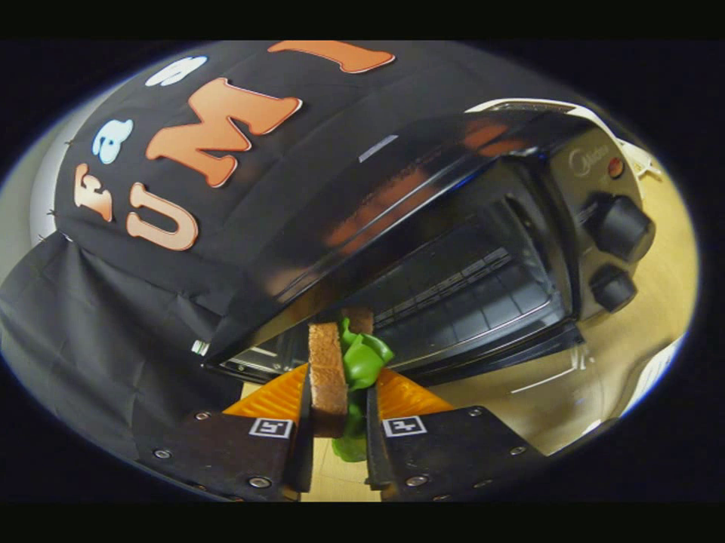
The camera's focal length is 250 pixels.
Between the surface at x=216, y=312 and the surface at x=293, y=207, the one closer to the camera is the surface at x=293, y=207.
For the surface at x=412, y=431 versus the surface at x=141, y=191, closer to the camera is the surface at x=412, y=431.
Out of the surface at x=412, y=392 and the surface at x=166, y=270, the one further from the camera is the surface at x=166, y=270.
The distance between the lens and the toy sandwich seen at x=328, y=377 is 4 inches.
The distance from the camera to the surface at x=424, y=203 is 3 inches.
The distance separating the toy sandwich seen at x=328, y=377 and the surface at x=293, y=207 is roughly 25 inches.
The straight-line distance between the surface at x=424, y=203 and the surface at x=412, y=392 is 4 inches.
